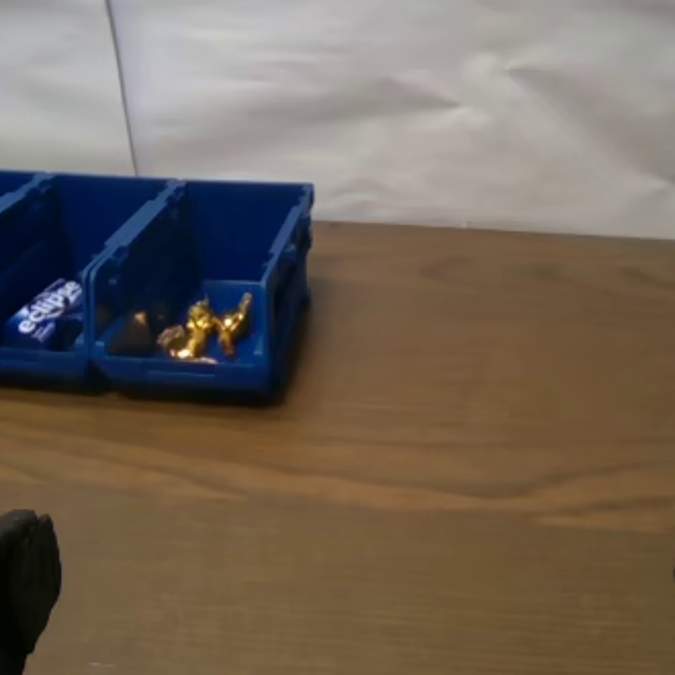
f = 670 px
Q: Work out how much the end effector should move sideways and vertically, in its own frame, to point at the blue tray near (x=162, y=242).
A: left 14.3 cm / down 9.1 cm
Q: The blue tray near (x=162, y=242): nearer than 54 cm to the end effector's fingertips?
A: yes
